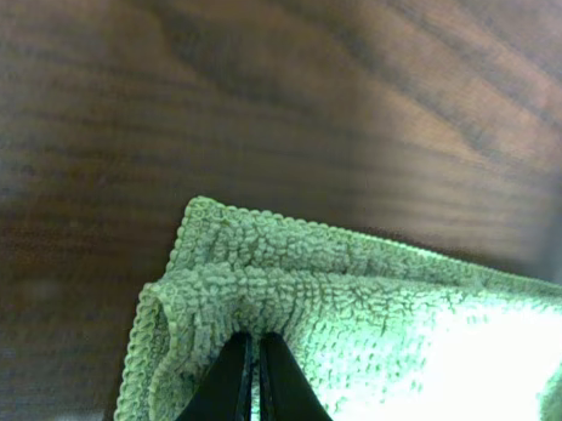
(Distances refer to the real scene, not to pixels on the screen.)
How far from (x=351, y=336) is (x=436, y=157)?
0.058 metres

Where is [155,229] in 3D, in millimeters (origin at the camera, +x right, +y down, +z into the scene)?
(-26, 4, 80)

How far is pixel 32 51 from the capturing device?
63 millimetres

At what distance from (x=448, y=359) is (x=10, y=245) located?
0.124m

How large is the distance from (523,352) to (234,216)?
123 millimetres

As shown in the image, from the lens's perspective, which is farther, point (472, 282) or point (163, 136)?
point (472, 282)

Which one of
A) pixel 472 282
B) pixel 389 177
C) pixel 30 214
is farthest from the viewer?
pixel 472 282

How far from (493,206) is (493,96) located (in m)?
0.037

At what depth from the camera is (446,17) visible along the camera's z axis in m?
0.112

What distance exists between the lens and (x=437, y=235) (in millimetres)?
125

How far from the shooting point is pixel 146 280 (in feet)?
0.264

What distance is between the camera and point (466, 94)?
12.2cm

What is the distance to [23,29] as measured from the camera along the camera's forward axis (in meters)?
0.062

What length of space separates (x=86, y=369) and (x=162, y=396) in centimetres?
1.6

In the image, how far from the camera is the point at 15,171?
65 millimetres

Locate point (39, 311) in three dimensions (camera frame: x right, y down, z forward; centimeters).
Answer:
(-4.6, 1.9, 7.1)

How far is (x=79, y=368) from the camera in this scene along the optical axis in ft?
0.253

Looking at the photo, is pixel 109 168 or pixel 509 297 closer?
pixel 109 168

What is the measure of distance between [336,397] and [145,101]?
0.295ft

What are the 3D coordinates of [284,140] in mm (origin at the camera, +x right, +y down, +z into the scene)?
(1, -16, 92)

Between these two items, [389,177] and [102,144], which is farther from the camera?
[389,177]

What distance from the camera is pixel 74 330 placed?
0.075 metres

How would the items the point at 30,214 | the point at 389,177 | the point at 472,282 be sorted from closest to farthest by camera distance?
the point at 30,214, the point at 389,177, the point at 472,282
